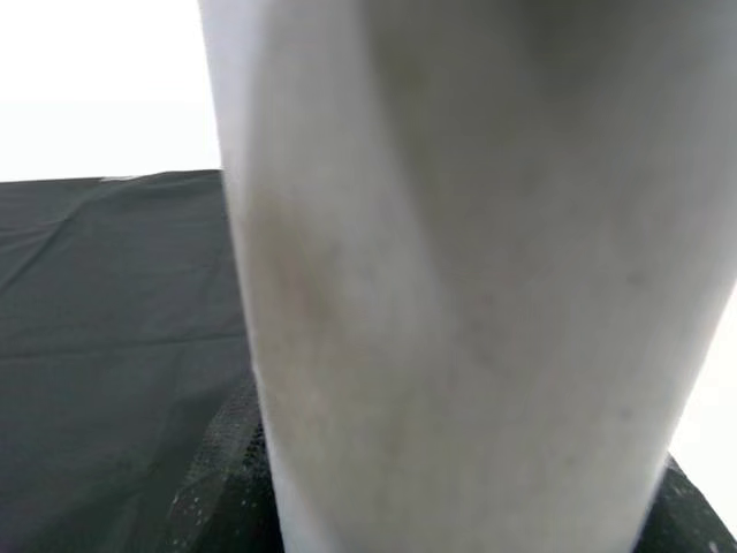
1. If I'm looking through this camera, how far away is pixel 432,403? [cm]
It's about 8.1 cm away.
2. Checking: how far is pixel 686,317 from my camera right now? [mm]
Approximately 91 mm.
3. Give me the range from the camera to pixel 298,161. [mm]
Depth: 113 mm.
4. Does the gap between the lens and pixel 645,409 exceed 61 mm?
yes
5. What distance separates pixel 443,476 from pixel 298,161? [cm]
I get 7.6 cm.
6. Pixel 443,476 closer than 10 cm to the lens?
yes
